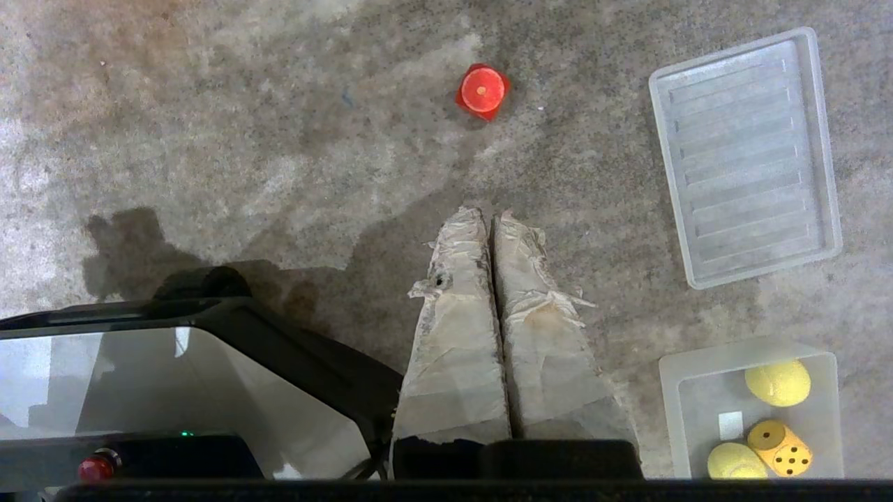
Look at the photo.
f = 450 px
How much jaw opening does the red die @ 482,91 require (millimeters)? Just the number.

49

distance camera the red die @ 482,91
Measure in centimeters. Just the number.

48.5

